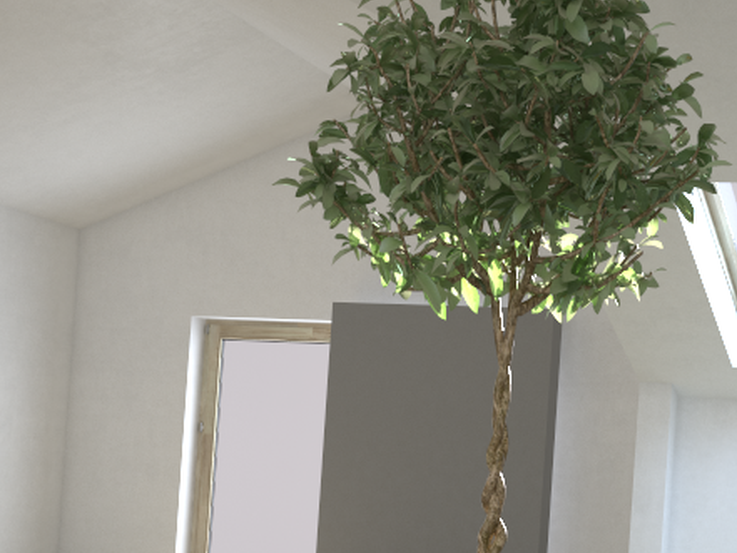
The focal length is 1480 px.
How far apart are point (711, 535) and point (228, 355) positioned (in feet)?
13.9

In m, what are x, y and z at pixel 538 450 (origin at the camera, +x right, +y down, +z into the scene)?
(1.10, 1.13, 9.70)

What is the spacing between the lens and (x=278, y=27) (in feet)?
28.9

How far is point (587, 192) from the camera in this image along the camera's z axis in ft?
8.59

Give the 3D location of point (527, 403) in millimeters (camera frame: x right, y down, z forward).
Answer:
(1028, 824, 9795)

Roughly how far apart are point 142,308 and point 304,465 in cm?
169

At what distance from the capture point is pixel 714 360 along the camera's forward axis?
8294 mm

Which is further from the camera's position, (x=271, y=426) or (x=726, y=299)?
(x=271, y=426)

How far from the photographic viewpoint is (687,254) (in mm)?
7386

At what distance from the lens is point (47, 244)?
1151 cm

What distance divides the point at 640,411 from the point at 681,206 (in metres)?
6.09

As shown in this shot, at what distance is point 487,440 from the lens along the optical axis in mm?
9873

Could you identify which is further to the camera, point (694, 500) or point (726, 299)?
point (694, 500)

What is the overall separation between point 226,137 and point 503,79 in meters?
8.44

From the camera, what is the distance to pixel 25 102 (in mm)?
9728

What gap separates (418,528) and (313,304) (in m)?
1.89

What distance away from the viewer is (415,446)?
33.1 ft

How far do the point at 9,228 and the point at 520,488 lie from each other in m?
4.07

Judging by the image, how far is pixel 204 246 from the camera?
11384 millimetres

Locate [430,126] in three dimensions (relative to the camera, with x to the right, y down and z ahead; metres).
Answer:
(0.11, -0.27, 2.76)

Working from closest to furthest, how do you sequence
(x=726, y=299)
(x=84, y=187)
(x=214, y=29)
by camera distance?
(x=726, y=299), (x=214, y=29), (x=84, y=187)

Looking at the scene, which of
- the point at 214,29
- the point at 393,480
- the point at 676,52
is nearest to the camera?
the point at 676,52

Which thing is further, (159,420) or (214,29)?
(159,420)
